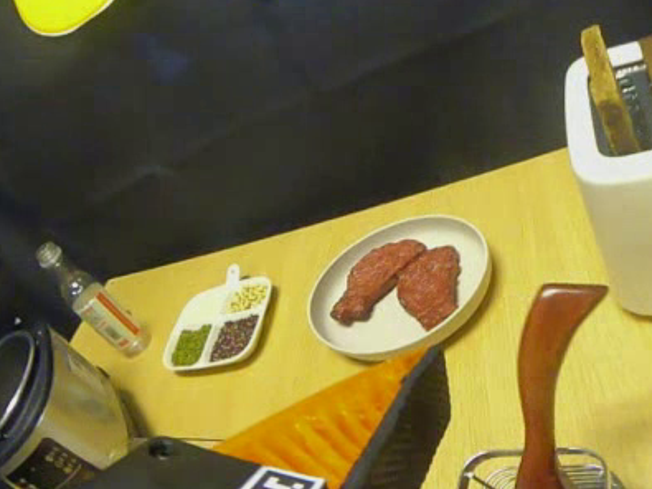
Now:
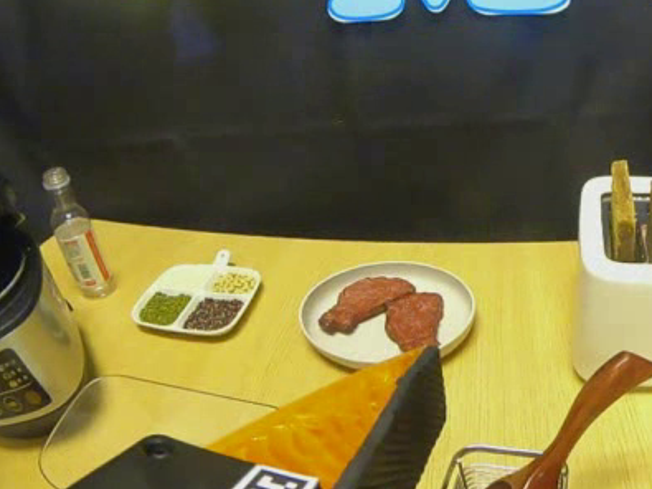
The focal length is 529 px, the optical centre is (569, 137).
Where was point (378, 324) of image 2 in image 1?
[393, 300]
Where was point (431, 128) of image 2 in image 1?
[400, 64]
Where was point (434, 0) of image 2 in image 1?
out of view
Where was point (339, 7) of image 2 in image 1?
out of view
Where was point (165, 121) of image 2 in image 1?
[141, 152]
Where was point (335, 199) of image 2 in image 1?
[333, 171]
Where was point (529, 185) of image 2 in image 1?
[526, 91]
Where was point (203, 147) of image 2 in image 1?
[186, 164]
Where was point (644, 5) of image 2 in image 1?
out of view
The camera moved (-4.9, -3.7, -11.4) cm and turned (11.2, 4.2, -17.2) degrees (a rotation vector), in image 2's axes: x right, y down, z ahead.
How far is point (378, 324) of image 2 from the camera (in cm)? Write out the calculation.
In image 1: (393, 300)
Lens distortion: too large to triangulate
Depth ≈ 55.2 cm
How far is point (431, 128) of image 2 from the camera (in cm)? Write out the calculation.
In image 1: (400, 64)
Lens distortion: too large to triangulate
Depth ≈ 85.8 cm
